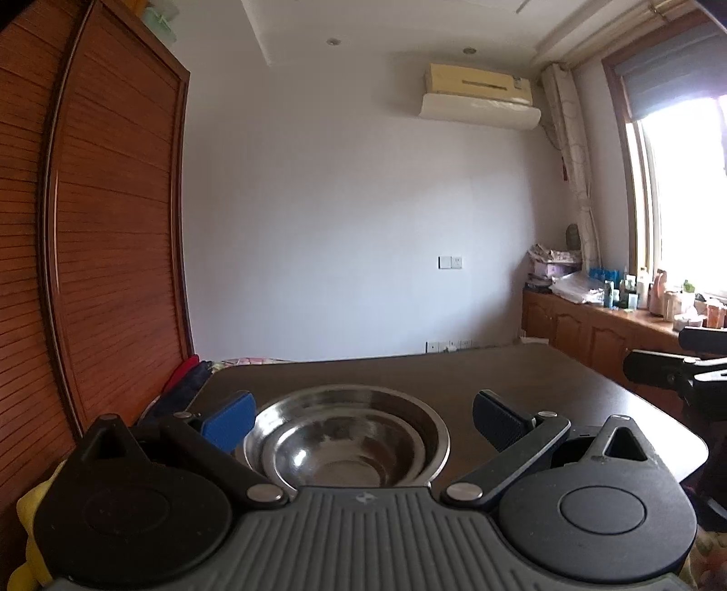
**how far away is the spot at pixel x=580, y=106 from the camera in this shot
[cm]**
157.5 cm.

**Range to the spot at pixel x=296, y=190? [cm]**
201.5 cm.

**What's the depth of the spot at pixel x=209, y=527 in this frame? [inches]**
1.8 in.

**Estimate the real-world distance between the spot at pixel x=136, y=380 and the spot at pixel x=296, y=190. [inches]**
61.4 in.

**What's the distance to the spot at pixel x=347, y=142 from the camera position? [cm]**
197.0 cm.

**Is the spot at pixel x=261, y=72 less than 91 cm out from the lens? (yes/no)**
No.

